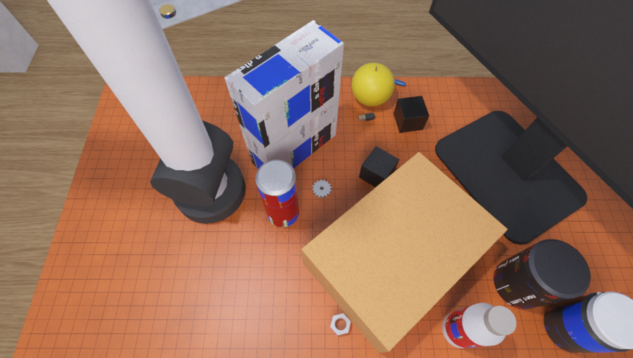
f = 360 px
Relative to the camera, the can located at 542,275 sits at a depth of 445 mm.
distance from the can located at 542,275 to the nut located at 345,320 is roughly 258 mm
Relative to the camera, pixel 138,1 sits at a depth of 279 mm.
